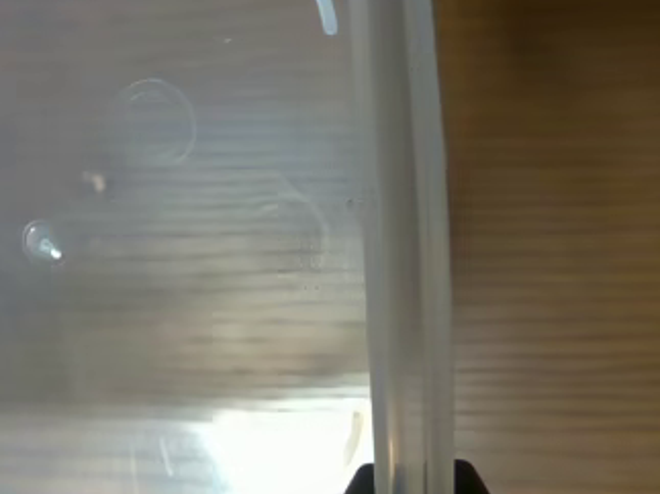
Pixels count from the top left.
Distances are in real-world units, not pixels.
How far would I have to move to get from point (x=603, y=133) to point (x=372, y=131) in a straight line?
5.9 cm
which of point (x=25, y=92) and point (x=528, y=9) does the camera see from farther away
point (x=25, y=92)
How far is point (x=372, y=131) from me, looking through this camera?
17.4 cm
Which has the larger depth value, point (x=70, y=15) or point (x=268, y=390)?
point (x=268, y=390)
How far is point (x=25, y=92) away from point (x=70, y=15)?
2.4 cm
